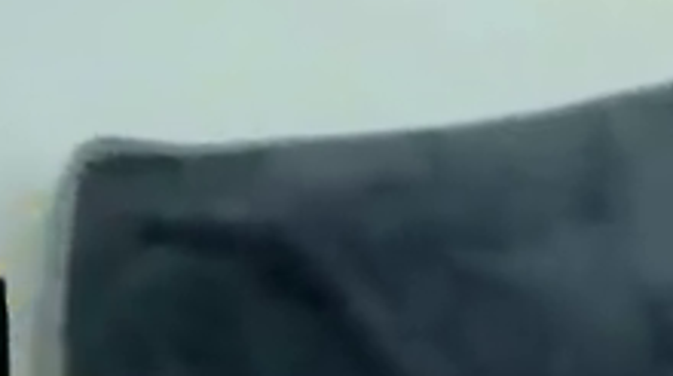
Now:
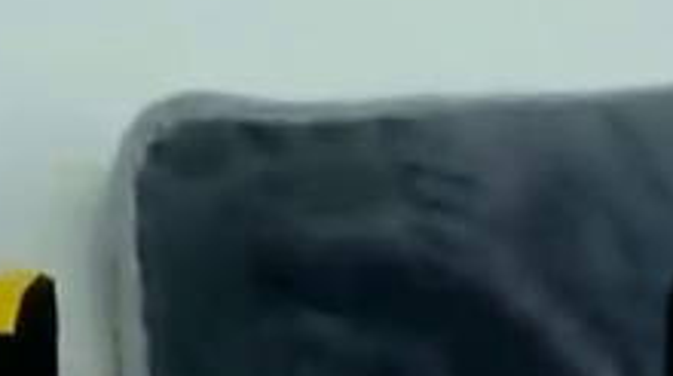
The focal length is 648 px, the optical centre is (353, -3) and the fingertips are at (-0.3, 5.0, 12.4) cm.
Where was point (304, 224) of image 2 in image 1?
[213, 241]
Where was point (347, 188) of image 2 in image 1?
[250, 207]
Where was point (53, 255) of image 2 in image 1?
[11, 271]
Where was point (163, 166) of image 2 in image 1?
[104, 192]
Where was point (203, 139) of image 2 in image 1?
[133, 174]
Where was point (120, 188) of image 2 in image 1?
[60, 218]
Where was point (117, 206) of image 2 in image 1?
[58, 234]
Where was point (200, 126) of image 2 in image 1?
[124, 163]
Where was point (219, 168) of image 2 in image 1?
[142, 190]
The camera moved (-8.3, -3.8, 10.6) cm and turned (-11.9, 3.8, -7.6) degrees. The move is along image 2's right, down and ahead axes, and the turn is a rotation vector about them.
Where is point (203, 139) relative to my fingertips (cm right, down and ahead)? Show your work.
Same point in image 1: (133, 174)
Lens distortion: significant, but it mostly cancels in the depth
With the camera's turn undone = (133, 174) rotated by (11.9, -3.8, 7.6) degrees = (79, 5)
Shift in y = 5 - 139 = -134 px
Pixels from centre = 5 - (-3) = 8 px
Depth = (focal length · move down - pixels from centre · move ahead) / shift = (648 · (-3.8) - 8 · 10.6) / (-134) = (-2462.4 - 84.8) / (-134) = -2547.2 / (-134) = 19.0 cm
Right of the camera ≈ -4.6 cm
Down from the camera ≈ 4.3 cm
Offset = (right, down, depth) - fingertips = (-4.6, 4.3, 19.0) - (-0.3, 5.0, 12.4) = (-4.3, -0.7, 6.6) cm
If I closed now, would that point be between the fingertips? no
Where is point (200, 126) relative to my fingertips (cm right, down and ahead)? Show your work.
Same point in image 1: (124, 163)
Lens distortion: significant, but it mostly cancels in the depth
With the camera's turn undone = (124, 163) rotated by (11.9, -3.8, 7.6) degrees = (70, -6)
Shift in y = -6 - 126 = -132 px
Pixels from centre = -6 - (-3) = -3 px
Depth = (focal length · move down - pixels from centre · move ahead) / shift = (648 · (-3.8) - (-3) · 10.6) / (-132) = (-2462.4 - (-31.8)) / (-132) = -2430.6 / (-132) = 18.4 cm
Right of the camera ≈ -4.5 cm
Down from the camera ≈ 3.8 cm
Offset = (right, down, depth) - fingertips = (-4.5, 3.8, 18.4) - (-0.3, 5.0, 12.4) = (-4.2, -1.2, 6.0) cm
If I closed now, would that point be between the fingertips? no
